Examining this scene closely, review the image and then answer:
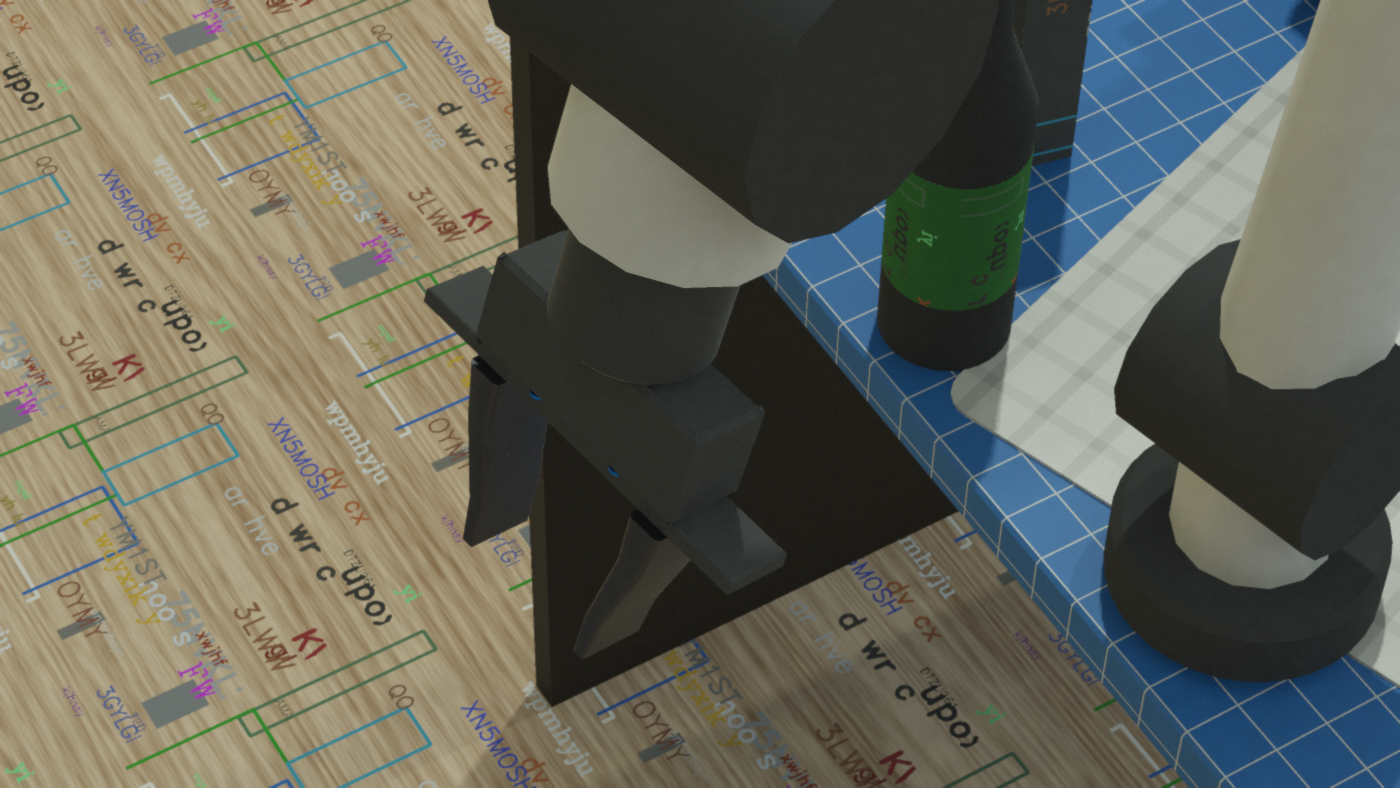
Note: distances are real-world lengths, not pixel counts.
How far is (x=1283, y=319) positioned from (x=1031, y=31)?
0.281 meters

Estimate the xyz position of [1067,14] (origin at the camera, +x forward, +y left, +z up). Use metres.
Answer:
(1.507, -0.163, 0.168)

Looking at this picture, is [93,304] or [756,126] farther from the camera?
[93,304]

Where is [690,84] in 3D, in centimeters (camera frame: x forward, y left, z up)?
(81.1, 0.2, 7.4)

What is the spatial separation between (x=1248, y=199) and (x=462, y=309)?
67.8 cm

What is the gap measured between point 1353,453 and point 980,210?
20.9cm

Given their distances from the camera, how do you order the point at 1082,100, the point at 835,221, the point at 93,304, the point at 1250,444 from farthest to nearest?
the point at 93,304
the point at 1082,100
the point at 1250,444
the point at 835,221

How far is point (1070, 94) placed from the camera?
1.548 meters

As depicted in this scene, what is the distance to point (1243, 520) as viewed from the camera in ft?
4.406

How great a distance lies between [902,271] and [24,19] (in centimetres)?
123.1

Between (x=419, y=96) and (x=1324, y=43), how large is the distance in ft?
4.375

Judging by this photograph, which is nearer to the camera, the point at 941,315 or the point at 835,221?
the point at 835,221

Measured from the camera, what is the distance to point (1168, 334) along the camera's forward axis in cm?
131.4

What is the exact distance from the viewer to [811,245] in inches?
60.76

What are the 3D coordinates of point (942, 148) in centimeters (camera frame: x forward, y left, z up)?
(139.0, -9.9, 10.0)

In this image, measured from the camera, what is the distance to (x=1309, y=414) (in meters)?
1.282

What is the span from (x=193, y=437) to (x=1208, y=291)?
3.565ft

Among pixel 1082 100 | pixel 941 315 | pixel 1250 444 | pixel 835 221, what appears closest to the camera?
pixel 835 221

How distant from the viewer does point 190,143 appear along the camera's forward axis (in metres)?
2.435

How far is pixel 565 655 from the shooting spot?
2087 millimetres

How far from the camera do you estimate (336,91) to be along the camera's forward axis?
2472 mm

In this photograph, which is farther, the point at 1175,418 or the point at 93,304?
the point at 93,304

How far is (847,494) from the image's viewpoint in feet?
7.009
